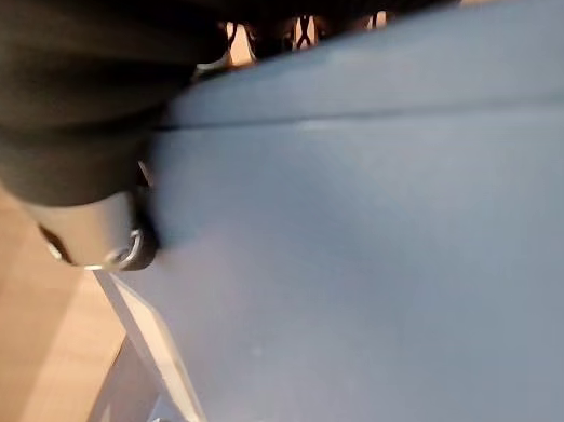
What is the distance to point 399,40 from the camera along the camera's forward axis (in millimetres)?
44

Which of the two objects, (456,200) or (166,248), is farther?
(166,248)

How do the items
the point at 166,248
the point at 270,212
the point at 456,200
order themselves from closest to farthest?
the point at 456,200 < the point at 270,212 < the point at 166,248

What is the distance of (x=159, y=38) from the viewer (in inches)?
2.25

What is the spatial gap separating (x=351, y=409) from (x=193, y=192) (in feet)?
0.206

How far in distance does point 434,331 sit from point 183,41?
0.217ft

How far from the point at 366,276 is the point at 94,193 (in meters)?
0.064

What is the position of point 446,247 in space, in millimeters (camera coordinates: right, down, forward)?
(24, 5, 51)

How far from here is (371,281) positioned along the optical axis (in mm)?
61

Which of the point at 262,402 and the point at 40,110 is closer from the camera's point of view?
the point at 40,110

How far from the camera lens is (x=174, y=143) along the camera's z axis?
0.250 ft

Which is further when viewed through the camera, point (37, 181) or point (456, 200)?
point (37, 181)

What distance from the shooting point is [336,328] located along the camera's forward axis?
0.072m

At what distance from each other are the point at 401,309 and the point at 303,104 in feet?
0.126

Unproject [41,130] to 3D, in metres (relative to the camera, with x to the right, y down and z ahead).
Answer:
(-0.044, -0.015, 0.061)

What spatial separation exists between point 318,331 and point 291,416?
0.128 ft

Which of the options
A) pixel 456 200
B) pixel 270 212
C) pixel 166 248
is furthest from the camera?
pixel 166 248

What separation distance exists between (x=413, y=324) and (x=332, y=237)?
0.020 metres

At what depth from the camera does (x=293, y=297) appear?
7.5 cm

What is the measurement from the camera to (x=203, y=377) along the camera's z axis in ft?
0.397

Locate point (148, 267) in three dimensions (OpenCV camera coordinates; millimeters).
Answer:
(-44, 19, 110)

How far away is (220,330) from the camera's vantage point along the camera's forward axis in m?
0.103

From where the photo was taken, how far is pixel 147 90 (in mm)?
66
